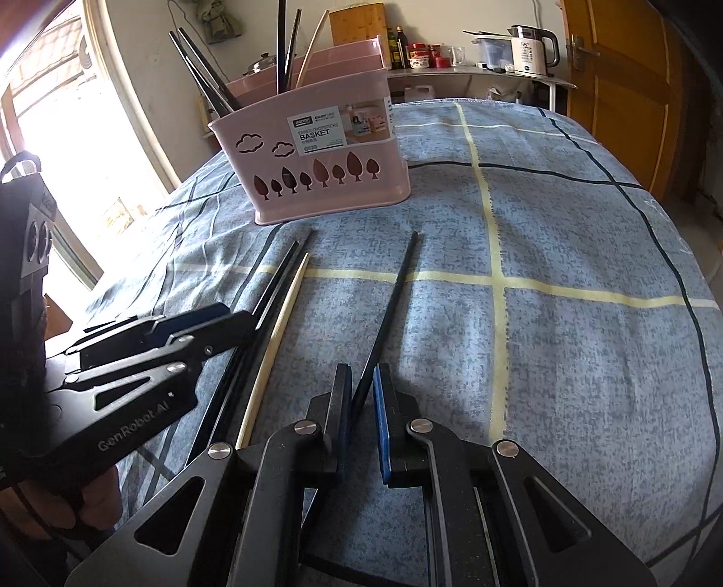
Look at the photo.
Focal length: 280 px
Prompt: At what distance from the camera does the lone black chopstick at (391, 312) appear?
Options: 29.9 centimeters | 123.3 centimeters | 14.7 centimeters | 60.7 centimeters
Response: 14.7 centimeters

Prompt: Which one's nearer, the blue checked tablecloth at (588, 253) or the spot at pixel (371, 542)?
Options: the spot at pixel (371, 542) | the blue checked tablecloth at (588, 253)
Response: the spot at pixel (371, 542)

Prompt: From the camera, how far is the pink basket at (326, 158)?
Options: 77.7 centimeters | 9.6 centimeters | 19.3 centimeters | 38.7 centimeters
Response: 19.3 centimeters

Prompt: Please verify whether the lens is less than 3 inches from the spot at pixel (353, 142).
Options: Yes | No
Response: No

